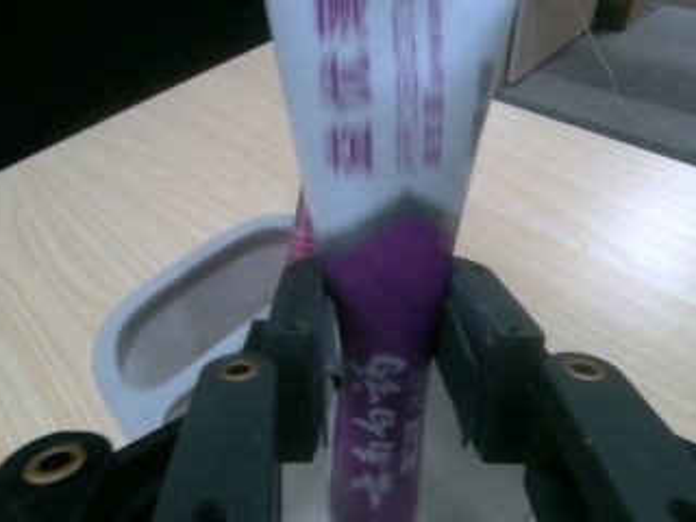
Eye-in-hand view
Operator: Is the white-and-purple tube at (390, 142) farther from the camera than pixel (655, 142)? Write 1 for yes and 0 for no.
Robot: 0
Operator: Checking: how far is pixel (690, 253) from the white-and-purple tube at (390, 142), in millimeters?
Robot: 277 mm
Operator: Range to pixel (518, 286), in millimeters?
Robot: 269 mm
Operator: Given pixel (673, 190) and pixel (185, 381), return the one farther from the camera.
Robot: Pixel (673, 190)
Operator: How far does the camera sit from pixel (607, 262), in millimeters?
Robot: 276 mm
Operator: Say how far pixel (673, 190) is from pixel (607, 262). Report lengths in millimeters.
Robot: 85 mm
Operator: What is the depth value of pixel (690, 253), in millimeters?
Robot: 275 mm
